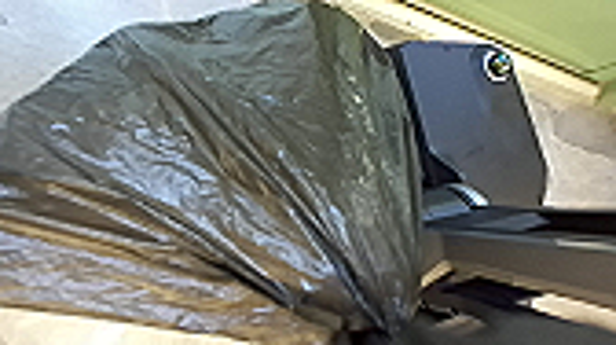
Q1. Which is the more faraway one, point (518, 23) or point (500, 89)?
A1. That's point (518, 23).

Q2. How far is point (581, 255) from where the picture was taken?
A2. About 214 millimeters.

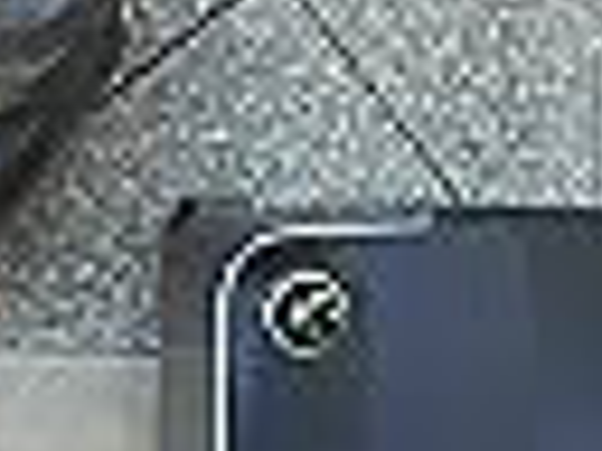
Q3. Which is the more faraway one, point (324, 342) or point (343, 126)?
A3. That's point (343, 126).

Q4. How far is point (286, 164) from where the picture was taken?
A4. About 874 millimeters.

